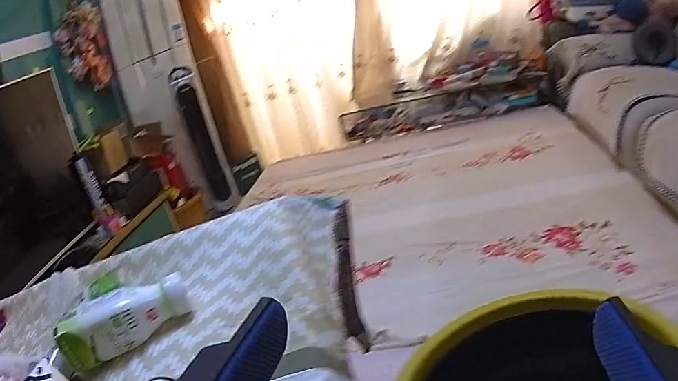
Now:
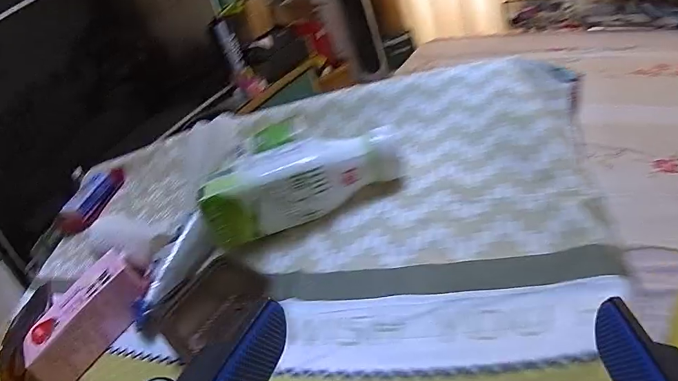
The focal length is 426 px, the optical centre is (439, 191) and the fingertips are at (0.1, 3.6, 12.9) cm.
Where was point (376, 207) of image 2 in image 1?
[174, 335]
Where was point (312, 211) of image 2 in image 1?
[130, 342]
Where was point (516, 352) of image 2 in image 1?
out of view
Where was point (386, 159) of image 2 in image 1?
[174, 299]
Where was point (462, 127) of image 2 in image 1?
[236, 265]
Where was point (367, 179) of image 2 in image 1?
[166, 315]
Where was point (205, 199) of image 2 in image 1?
[58, 336]
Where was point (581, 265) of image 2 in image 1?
[298, 363]
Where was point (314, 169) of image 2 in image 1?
[125, 311]
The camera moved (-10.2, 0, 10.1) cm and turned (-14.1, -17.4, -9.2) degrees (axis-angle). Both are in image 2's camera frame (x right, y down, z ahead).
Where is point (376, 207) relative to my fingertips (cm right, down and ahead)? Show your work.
In image 1: (174, 335)
Lens distortion: too large to triangulate
Estimated depth: about 30.2 cm
Right of the camera = (x - centre x) * depth / focal length = (376 - 439) * 30.2 / 426 = -4.5 cm
Down from the camera = (y - centre y) * depth / focal length = (207 - 191) * 30.2 / 426 = 1.1 cm
Offset = (right, down, depth) - fingertips = (-4.5, 1.1, 30.2) - (0.1, 3.6, 12.9) = (-4.6, -2.5, 17.3) cm
Between the fingers? no
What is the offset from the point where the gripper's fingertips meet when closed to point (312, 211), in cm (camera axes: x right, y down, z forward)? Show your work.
In image 1: (130, 342)
Lens distortion: too large to triangulate
Estimated depth: about 28.7 cm
Right of the camera: about -8.9 cm
Down from the camera: about 1.4 cm
Offset = (right, down, depth) - fingertips = (-8.9, 1.4, 28.7) - (0.1, 3.6, 12.9) = (-9.0, -2.2, 15.8) cm
Between the fingers? no
